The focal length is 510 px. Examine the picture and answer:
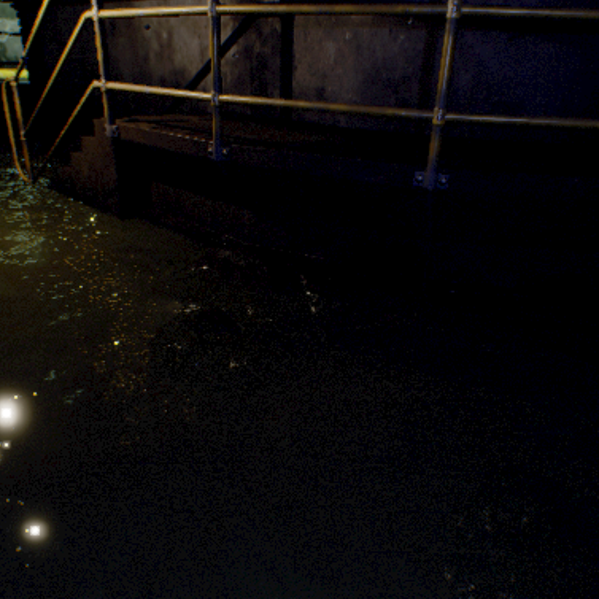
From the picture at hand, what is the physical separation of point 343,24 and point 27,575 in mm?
3840

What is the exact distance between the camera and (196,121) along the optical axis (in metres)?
4.04

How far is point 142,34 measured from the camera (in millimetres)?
5501

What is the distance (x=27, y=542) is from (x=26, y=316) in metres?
1.72

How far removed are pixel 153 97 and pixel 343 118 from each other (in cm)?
276

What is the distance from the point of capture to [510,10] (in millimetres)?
2211

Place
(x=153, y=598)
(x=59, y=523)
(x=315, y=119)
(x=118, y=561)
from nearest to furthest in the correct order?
1. (x=153, y=598)
2. (x=118, y=561)
3. (x=59, y=523)
4. (x=315, y=119)

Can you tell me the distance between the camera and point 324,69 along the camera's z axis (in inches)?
158

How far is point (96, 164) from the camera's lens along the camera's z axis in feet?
13.6

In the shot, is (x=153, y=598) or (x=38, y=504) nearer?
(x=153, y=598)

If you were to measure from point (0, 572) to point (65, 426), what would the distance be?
679mm

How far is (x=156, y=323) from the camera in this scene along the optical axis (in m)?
3.05

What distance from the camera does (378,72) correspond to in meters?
3.78

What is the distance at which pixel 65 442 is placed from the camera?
2.11 m

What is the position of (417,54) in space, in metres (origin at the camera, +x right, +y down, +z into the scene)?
(0.85, -1.79, 3.63)

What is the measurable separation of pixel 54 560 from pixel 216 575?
52 centimetres

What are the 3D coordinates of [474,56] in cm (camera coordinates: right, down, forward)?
(122, -171, 349)

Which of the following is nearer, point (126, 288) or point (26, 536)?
point (26, 536)

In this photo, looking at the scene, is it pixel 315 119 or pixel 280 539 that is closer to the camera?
pixel 280 539

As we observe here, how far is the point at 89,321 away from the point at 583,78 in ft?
12.0

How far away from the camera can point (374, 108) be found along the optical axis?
2561 millimetres

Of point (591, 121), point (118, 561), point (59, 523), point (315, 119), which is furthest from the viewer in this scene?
point (315, 119)

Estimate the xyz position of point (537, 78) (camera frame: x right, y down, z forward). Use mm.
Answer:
(1668, -1554, 3488)
